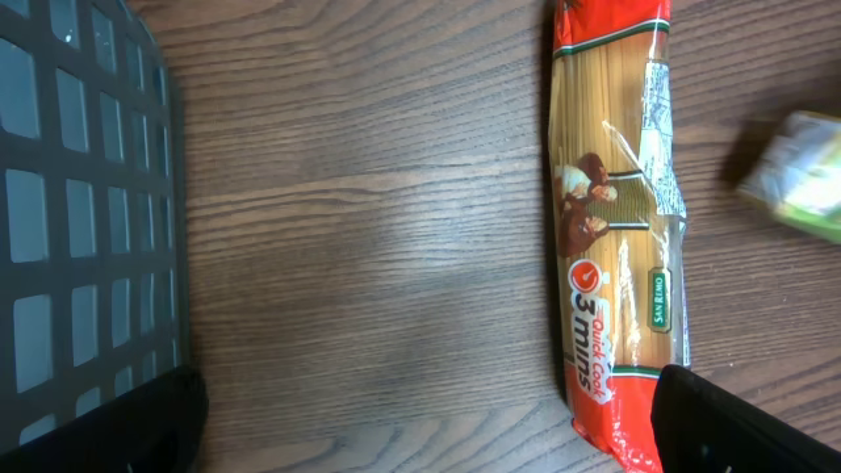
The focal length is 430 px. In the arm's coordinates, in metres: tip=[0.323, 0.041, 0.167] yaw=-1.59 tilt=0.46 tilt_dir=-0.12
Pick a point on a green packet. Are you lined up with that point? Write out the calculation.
Green packet: at (793, 184)
Where the gripper would land: (406, 292)
Error right in the picture ~ 0.217 m
Error up in the picture ~ 0.065 m
Picture right, in the arm's axes = (cos(yaw), sin(yaw)) = (cos(-1.59), sin(-1.59)) = (-0.019, -1.000)
Picture up, in the arm's axes = (-sin(yaw), cos(yaw)) = (1.000, -0.019)
Move = error right * picture right + error up * picture up = 0.217 * (-0.019, -1.000) + 0.065 * (1.000, -0.019) = (0.061, -0.218) m
Target = tip + move = (0.323, 0.041) + (0.061, -0.218) = (0.384, -0.177) m
Length of the move = sqrt(0.061**2 + (-0.218)**2) = 0.226 m
Lined up (within 0.02 m)? 0.226 >= 0.02, so no
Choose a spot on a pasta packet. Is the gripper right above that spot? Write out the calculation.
Pasta packet: at (620, 209)
Where the gripper would land: (406, 292)
Error right in the picture ~ 0.111 m
Error up in the picture ~ 0.049 m
Picture right, in the arm's axes = (cos(yaw), sin(yaw)) = (cos(-1.59), sin(-1.59)) = (-0.019, -1.000)
Picture up, in the arm's axes = (-sin(yaw), cos(yaw)) = (1.000, -0.019)
Move = error right * picture right + error up * picture up = 0.111 * (-0.019, -1.000) + 0.049 * (1.000, -0.019) = (0.047, -0.112) m
Target = tip + move = (0.323, 0.041) + (0.047, -0.112) = (0.370, -0.071) m
Length of the move = sqrt(0.047**2 + (-0.112)**2) = 0.121 m
Lined up (within 0.02 m)? 0.121 >= 0.02, so no
